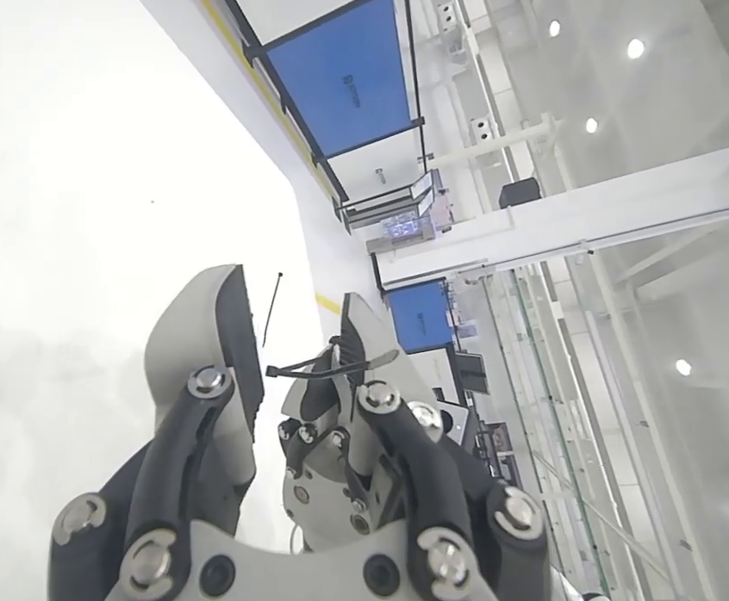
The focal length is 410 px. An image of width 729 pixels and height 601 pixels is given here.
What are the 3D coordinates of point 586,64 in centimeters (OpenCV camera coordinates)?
(201.2, -219.7, 395.1)

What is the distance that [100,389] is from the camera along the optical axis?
0.708ft

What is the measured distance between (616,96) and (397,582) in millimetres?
4612

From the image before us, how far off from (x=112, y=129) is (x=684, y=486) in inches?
199.56

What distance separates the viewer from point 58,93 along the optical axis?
8.97 inches

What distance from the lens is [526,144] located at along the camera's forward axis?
177.15 inches

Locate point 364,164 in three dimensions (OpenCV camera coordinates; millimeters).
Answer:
(-15, -1194, 3426)

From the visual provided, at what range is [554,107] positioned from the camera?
14.552ft

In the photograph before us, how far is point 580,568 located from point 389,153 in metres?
4.818

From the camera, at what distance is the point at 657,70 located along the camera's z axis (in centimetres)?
332.7

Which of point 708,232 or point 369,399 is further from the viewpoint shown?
point 708,232

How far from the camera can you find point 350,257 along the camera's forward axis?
369.9 cm

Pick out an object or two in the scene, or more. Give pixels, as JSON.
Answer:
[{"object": "zip tie", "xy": [306, 368]}]

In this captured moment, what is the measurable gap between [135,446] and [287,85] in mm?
2765

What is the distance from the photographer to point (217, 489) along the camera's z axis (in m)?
0.088

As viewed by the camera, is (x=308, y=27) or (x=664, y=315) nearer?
(x=308, y=27)

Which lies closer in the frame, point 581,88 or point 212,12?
point 212,12

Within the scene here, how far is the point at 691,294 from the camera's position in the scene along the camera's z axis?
12.018ft
